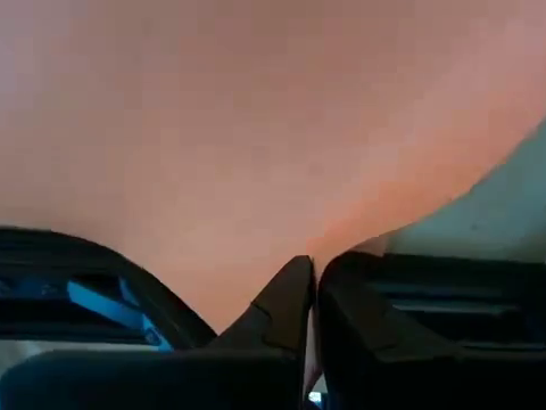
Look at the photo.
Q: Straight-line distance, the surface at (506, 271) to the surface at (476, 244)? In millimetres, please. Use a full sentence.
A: The actual distance between the surface at (506, 271) and the surface at (476, 244) is close to 29 mm.
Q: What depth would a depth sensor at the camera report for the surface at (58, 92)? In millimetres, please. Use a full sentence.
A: From where the picture was taken, the surface at (58, 92) is about 148 mm away.
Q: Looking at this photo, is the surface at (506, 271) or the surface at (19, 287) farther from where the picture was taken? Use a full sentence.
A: Ranking the surface at (506, 271) and the surface at (19, 287) by depth, the farther comes out as the surface at (506, 271).
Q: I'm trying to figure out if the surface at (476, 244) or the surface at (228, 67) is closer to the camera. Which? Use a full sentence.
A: Between the surface at (476, 244) and the surface at (228, 67), the one that comes first in depth is the surface at (228, 67).
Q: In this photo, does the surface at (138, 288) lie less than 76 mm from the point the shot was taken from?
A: No.
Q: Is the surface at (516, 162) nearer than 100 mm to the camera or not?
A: No.
